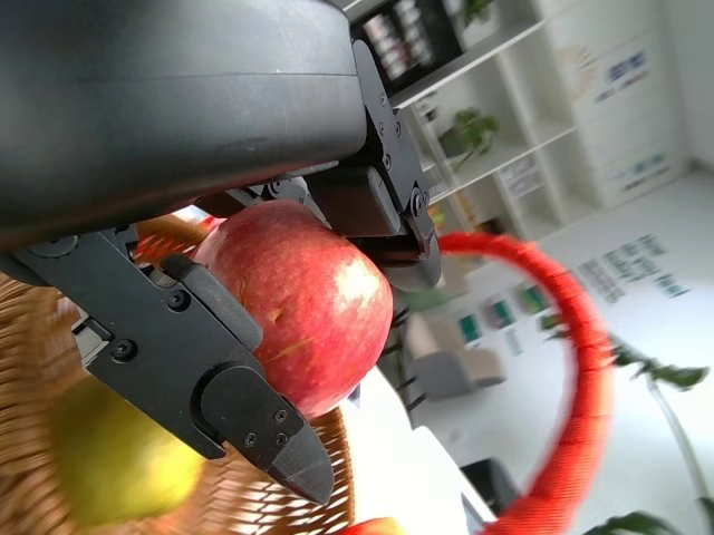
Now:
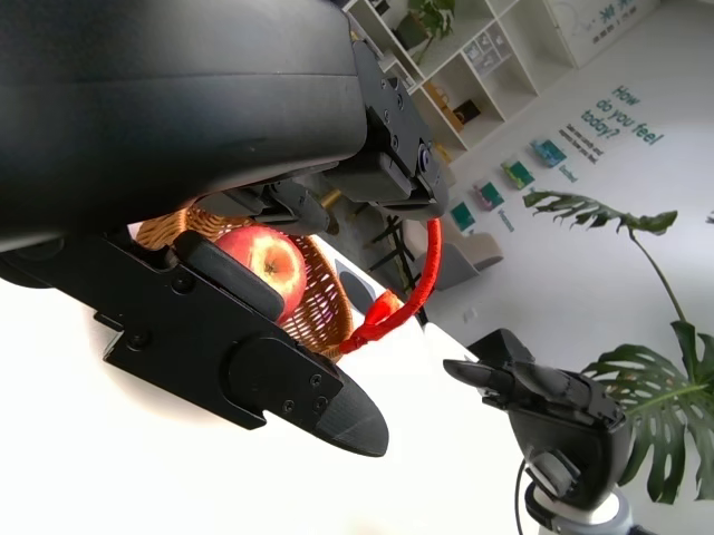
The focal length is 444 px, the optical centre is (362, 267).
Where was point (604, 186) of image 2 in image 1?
[621, 328]
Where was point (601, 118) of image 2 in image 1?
[626, 261]
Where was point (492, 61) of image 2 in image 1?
[525, 186]
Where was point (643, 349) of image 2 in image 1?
[662, 523]
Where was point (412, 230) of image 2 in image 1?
[415, 329]
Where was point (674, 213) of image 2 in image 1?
[703, 370]
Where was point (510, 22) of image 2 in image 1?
[547, 155]
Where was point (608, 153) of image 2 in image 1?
[628, 297]
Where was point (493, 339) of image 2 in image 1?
[480, 470]
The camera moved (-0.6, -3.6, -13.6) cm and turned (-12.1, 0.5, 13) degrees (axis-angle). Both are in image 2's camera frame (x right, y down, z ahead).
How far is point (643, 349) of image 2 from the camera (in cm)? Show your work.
Same point in image 1: (662, 523)
Lens distortion: small
Without the rotation = (662, 523) rotated by (12.1, -0.5, -13) degrees = (670, 345)
Disparity in x = 670 - 643 = 27 px
Pixels from centre = 670 - 362 = 308 px
Depth = (focal length * move right - pixels from centre * move ahead) / disparity = (444 * (-0.6) - 308 * (-13.6)) / 27 = (-266.4 - (-4188.8)) / 27 = 3922.4 / 27 = 145.3 cm
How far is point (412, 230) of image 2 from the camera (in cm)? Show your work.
Same point in image 1: (415, 329)
Lens distortion: small
Without the rotation = (415, 329) rotated by (12.1, -0.5, -13) degrees = (413, 223)
Disparity in y = 223 - 230 = -7 px, too small to triangulate
Depth ~ 292.2 cm
